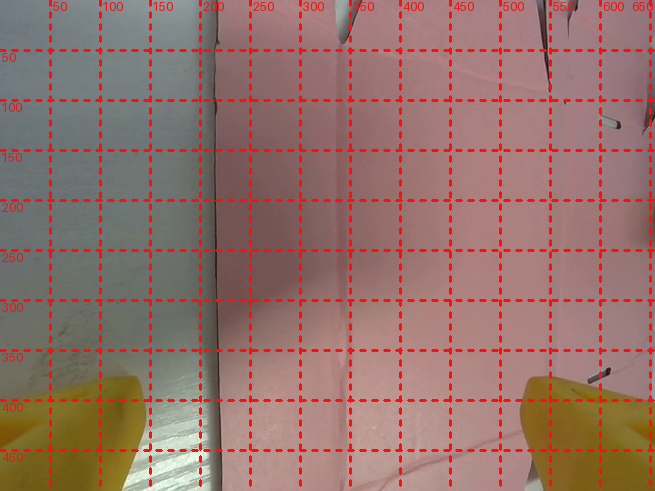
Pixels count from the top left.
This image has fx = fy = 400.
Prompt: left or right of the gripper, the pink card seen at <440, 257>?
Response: right

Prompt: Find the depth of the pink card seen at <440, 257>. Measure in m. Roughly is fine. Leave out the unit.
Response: 0.15

